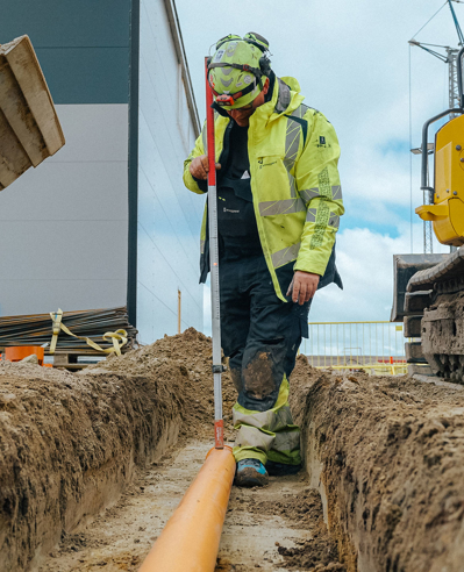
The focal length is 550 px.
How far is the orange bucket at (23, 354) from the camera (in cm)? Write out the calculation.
Opposite edges: (4, 353), (43, 355)
Real span: about 37.7 cm
Span in the image = sqrt((43 - 4)^2 + (355 - 353)^2) = 39 px
Distance from the camera = focal length * real span / span in the image = 550 * 37.7 / 39 = 531.7 cm
